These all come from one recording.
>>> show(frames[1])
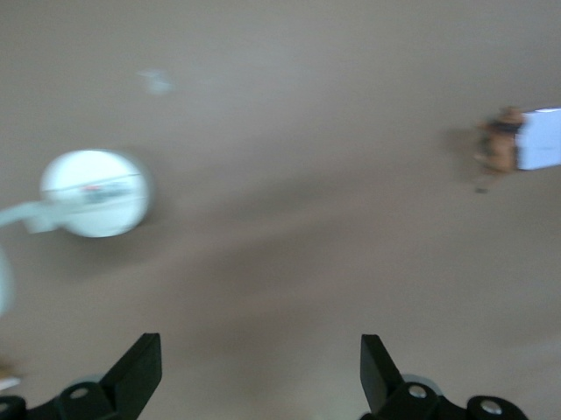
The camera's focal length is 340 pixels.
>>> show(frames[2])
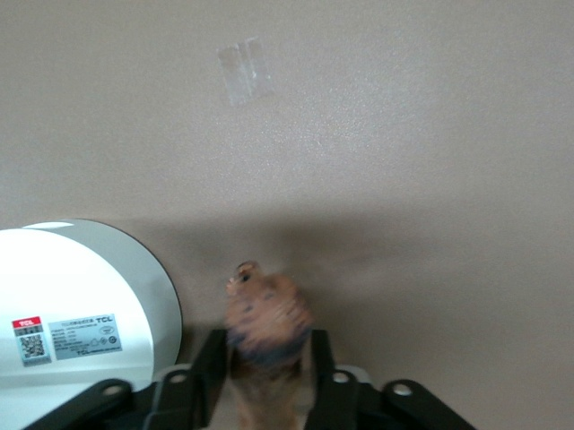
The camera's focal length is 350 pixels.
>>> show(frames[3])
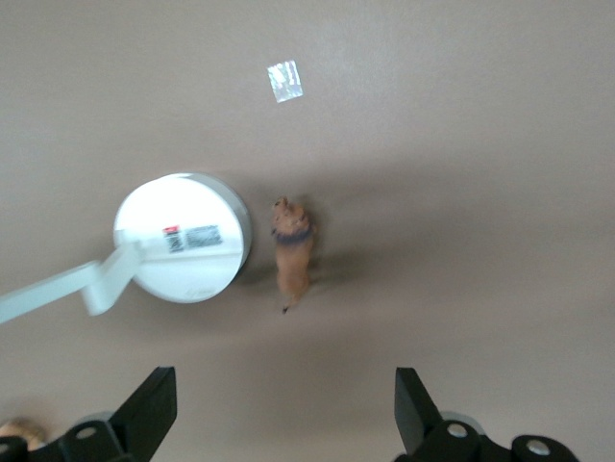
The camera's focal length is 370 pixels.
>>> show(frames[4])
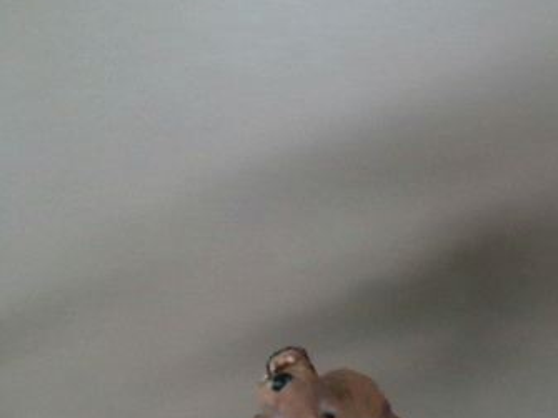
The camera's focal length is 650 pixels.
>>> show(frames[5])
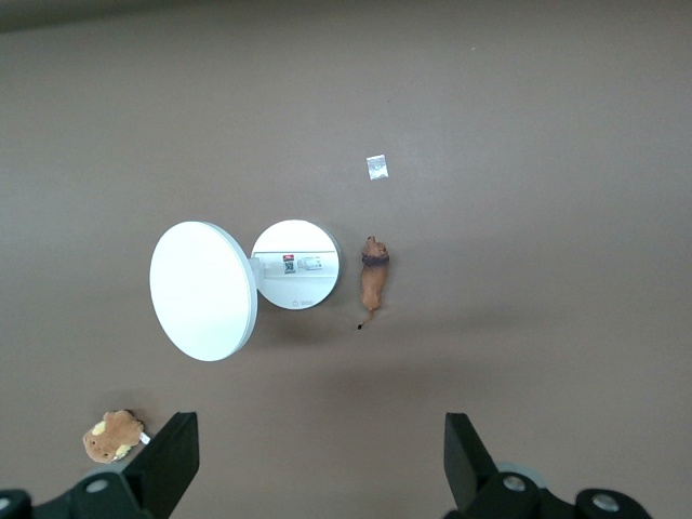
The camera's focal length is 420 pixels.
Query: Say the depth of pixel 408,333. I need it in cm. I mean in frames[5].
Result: Around 57.0 cm.
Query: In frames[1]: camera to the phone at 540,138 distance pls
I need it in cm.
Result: Around 50.7 cm.
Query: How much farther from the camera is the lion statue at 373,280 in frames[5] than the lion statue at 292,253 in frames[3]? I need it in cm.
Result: 20.8 cm.
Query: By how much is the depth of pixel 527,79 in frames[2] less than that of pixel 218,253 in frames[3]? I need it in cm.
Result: 17.2 cm.
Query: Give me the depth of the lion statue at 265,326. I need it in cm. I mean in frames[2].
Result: Around 12.0 cm.
